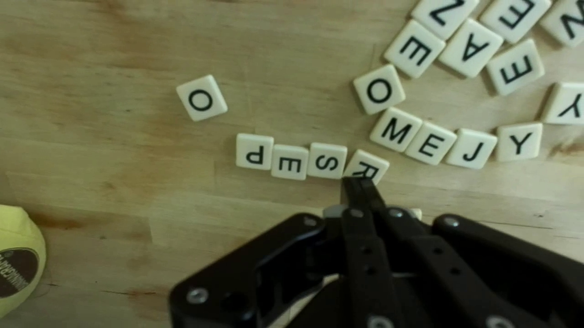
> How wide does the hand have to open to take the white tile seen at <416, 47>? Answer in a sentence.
Measured across, the white tile seen at <416, 47> comes to 0.8 inches.
